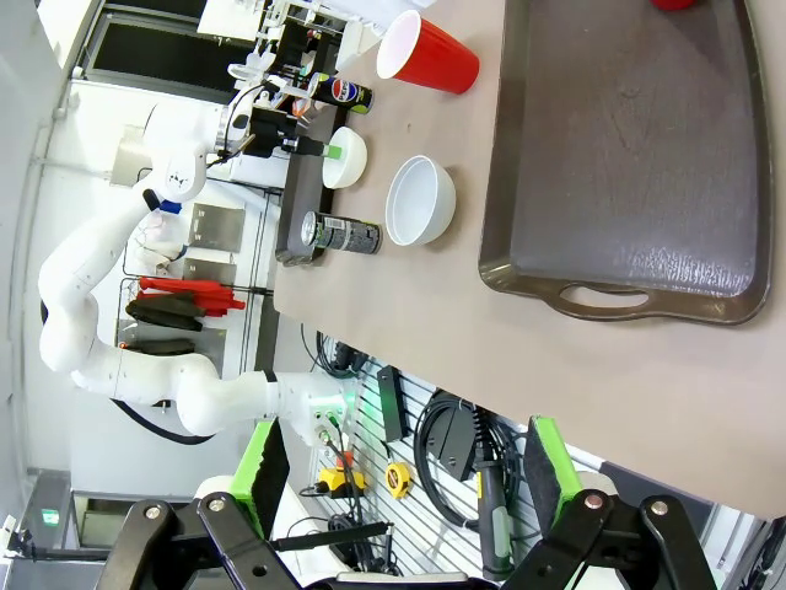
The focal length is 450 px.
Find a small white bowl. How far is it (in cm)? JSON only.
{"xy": [405, 208], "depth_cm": 58.2}
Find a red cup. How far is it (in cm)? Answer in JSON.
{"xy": [419, 54], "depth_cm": 45.6}
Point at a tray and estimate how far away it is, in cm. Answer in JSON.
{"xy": [631, 178], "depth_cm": 32.3}
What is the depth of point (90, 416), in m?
3.112
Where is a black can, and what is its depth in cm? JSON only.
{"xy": [323, 230], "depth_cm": 63.3}
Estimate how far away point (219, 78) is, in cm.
331.1
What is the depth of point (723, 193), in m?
0.253
